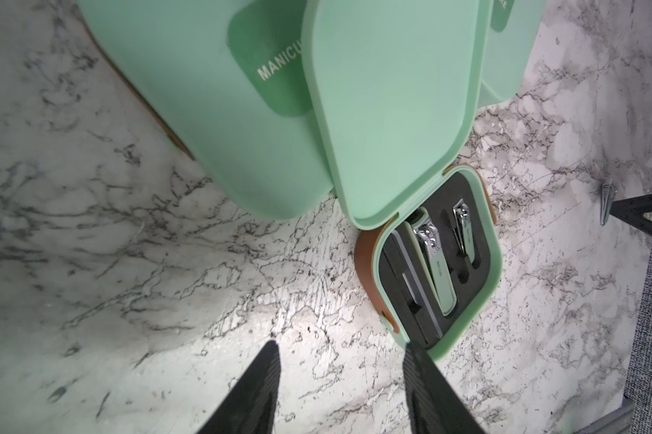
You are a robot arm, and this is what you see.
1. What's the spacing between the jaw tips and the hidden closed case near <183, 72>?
approximately 10.6 cm
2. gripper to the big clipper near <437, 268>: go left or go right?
right
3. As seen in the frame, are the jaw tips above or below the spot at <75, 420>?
above
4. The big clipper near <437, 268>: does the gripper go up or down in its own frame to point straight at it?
down
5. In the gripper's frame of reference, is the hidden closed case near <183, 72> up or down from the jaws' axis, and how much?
8.7 cm up
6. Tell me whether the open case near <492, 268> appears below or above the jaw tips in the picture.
above
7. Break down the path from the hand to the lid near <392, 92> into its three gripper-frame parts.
2.4 cm to the right; 7.9 cm up; 5.6 cm forward
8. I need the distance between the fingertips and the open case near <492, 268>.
approximately 16.4 cm
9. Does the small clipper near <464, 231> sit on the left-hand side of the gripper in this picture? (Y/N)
N
